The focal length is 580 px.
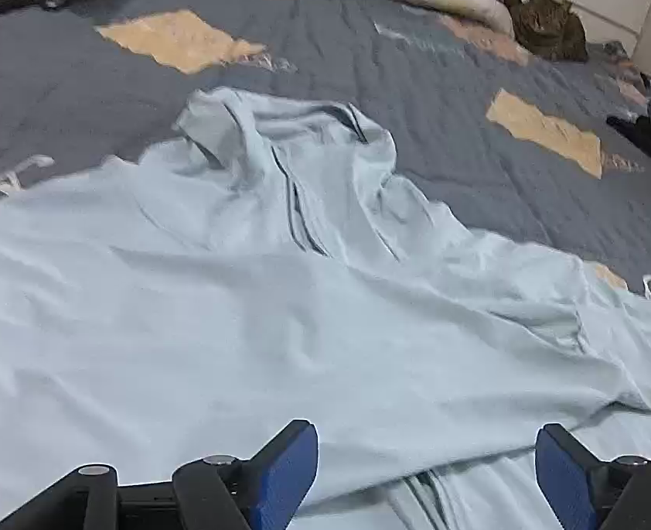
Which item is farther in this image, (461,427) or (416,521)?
(461,427)

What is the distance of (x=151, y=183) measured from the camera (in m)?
0.372

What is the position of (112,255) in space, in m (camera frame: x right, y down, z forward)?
(-0.124, -0.006, 0.322)

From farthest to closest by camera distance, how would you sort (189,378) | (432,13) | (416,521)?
(432,13)
(189,378)
(416,521)

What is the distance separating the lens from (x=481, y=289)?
15.62 inches

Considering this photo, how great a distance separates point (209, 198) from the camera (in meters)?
0.388

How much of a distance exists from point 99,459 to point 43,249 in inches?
5.39

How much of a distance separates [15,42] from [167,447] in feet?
1.789

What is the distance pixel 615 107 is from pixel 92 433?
46.77 inches

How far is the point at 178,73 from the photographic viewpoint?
609mm

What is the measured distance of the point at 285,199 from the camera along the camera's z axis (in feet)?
1.362

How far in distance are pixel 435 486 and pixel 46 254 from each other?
0.242 m

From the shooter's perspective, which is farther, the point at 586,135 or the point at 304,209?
the point at 586,135

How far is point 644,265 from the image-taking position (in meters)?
0.532

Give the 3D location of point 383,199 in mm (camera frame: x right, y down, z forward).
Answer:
(45, -52, 456)

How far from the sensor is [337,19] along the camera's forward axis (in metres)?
0.971

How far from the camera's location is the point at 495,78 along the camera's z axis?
0.963m
